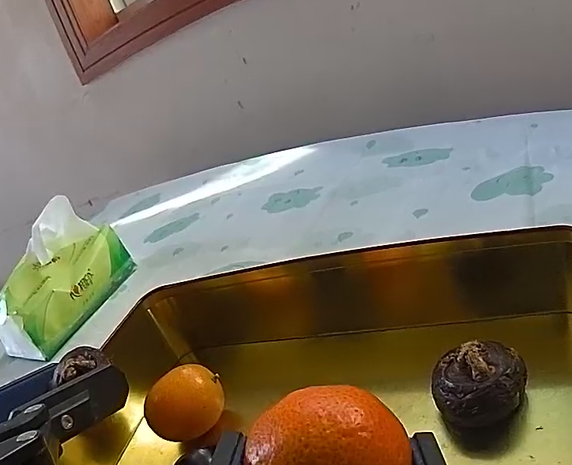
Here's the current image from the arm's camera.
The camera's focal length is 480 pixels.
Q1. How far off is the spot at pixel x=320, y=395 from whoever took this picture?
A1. 10.4 cm.

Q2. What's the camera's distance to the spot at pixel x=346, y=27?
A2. 60.3 cm.

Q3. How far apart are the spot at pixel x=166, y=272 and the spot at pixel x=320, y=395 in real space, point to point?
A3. 33.7 cm.

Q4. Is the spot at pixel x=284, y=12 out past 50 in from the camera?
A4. No.

